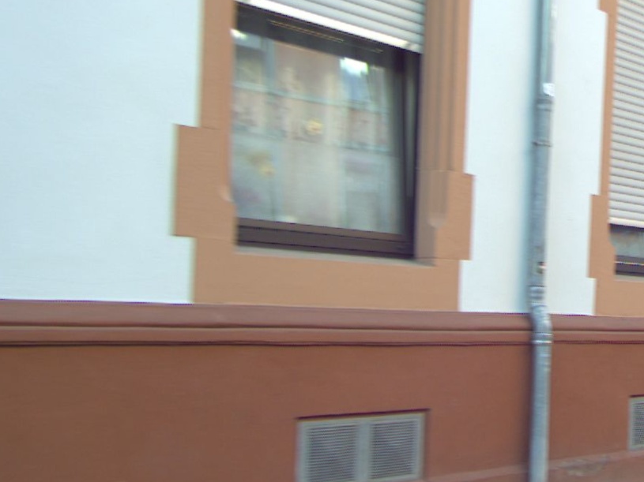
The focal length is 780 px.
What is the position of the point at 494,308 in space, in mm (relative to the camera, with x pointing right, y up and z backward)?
(1074, -405, -4793)

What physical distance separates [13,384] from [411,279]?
2.06 m

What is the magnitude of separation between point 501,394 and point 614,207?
1828mm

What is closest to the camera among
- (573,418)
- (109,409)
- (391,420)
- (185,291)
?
(109,409)

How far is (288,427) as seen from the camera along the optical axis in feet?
13.2

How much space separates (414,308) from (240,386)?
3.75 ft

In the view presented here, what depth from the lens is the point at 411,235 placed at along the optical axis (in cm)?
468

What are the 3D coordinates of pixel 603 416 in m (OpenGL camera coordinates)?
(1.95, -1.17, -5.12)

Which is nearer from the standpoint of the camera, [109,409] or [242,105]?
[109,409]

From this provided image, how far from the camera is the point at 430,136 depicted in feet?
15.2

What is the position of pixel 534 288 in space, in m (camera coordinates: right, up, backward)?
(1.34, -0.28, -4.82)

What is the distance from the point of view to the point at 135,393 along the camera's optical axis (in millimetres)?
3690

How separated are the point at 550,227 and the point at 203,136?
232 centimetres

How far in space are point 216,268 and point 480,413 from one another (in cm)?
181

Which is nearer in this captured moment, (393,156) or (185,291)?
(185,291)

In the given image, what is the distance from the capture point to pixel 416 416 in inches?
174

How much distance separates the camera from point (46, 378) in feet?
11.6

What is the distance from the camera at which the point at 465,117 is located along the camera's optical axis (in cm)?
472

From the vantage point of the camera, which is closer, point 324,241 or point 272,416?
point 272,416

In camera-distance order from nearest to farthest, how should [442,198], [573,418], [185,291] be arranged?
[185,291] → [442,198] → [573,418]

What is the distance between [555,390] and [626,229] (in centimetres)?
195

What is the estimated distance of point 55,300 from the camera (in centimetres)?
365

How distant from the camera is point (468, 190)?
15.4 feet
